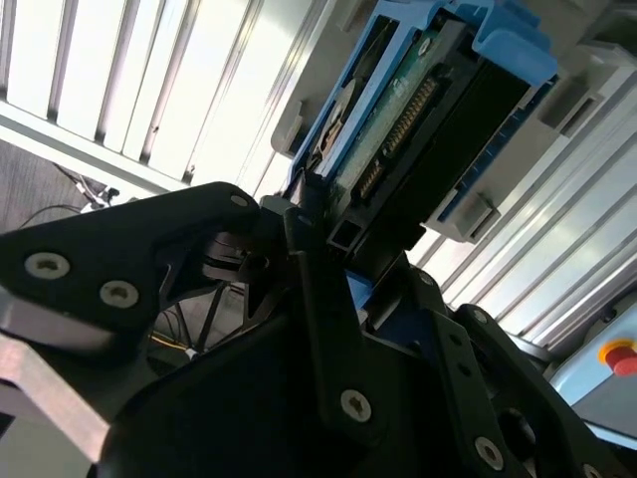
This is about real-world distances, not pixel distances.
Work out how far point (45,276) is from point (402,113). 3.5in
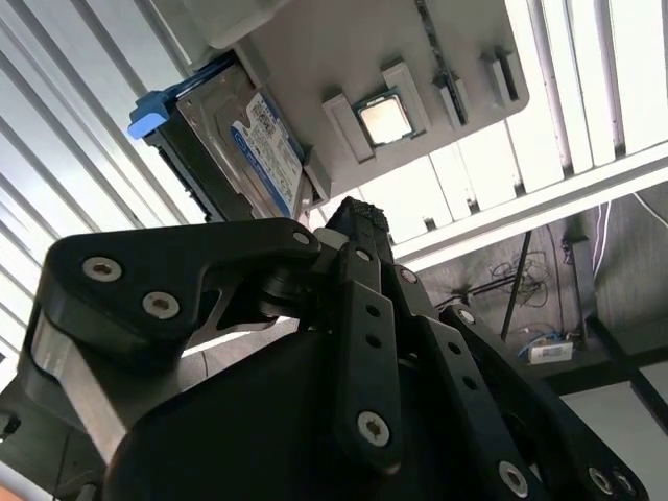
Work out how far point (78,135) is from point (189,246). 12.4in
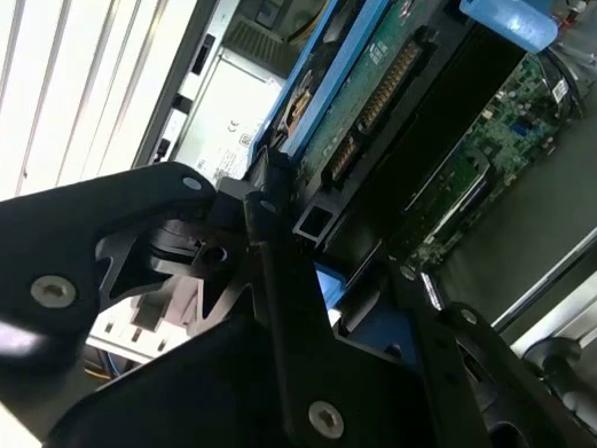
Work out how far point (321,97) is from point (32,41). 16.6in
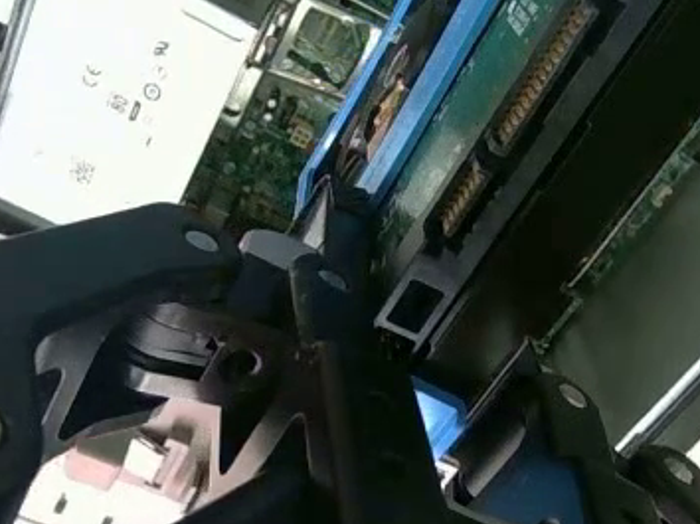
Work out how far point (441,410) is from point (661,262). 13.9in
